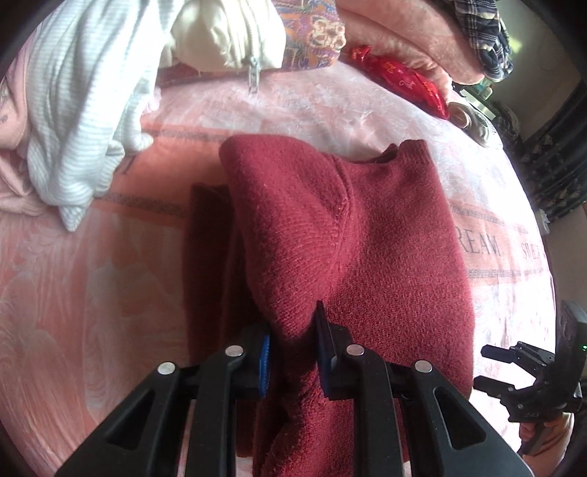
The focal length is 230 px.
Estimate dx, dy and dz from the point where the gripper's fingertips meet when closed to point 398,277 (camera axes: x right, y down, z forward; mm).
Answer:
(78, -14, 22)

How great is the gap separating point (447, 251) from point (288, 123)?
242 mm

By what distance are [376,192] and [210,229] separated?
14.3cm

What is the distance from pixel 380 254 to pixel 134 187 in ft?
0.826

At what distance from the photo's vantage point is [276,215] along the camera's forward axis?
0.113 meters

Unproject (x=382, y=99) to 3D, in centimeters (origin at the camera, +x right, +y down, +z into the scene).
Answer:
(18.5, -30.9, 36.3)

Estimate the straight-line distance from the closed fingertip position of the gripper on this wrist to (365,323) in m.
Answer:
0.049

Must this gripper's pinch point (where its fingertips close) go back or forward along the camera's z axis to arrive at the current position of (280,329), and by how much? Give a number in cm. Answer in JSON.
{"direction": "back", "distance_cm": 3.6}

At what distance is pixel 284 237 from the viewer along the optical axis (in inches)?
4.23

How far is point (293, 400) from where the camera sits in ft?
0.298

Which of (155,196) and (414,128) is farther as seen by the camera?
(414,128)

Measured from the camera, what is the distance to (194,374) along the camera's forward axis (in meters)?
0.067

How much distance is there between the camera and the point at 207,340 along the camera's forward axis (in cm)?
14.6

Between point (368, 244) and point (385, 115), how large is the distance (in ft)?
1.063

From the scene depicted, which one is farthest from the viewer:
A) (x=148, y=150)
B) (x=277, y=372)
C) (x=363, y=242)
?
(x=148, y=150)

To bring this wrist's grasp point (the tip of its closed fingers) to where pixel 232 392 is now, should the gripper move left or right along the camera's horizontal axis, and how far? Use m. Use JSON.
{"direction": "left", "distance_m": 0.019}

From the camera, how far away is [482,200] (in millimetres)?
320

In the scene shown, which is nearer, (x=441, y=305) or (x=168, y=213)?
(x=441, y=305)

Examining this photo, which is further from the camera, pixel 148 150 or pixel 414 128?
pixel 414 128

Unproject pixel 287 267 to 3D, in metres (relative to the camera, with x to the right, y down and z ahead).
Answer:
(-0.002, 0.008, 0.102)

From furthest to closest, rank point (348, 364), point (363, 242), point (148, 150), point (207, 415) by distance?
point (148, 150) > point (363, 242) > point (348, 364) > point (207, 415)

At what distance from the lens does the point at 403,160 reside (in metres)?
0.209

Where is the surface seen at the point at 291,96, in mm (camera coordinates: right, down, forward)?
(-2, -240, 296)

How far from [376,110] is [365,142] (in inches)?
4.81

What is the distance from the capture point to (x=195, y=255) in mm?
164

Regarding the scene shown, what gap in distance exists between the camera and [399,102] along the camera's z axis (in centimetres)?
37.9

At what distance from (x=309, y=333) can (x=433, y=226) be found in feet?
0.499
